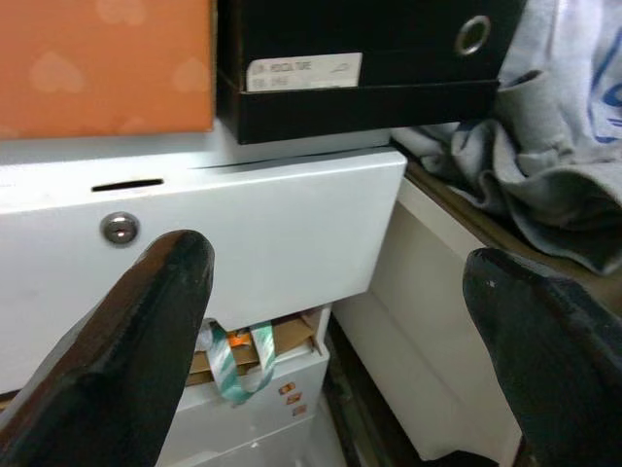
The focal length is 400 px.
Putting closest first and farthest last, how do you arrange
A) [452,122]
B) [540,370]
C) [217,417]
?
[540,370]
[452,122]
[217,417]

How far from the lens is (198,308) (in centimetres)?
9.0

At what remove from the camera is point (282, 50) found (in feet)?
0.648

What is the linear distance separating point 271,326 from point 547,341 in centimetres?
36.6

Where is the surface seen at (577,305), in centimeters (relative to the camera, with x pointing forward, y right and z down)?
(6.7, 4.5, 1.2)

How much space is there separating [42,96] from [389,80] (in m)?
0.182

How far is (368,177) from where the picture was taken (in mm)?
287

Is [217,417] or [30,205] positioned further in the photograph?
[217,417]

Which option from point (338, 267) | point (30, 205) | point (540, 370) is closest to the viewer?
point (540, 370)

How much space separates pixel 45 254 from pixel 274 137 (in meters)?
0.144

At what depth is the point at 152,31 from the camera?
18.7 cm

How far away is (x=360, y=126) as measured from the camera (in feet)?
0.805

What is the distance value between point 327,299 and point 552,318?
297 millimetres

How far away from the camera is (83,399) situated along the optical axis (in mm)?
53

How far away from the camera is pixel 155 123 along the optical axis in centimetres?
20.9

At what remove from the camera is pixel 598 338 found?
0.060 m

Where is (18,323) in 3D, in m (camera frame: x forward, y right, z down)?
(0.241, -0.181, 0.056)

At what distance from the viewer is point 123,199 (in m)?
0.219

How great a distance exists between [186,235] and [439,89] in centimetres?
21.8

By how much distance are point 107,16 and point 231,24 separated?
0.055 metres

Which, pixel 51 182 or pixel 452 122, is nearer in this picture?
pixel 51 182

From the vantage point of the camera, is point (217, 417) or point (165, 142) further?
point (217, 417)

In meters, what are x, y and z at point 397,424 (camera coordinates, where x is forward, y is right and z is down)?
(0.458, 0.097, 0.224)
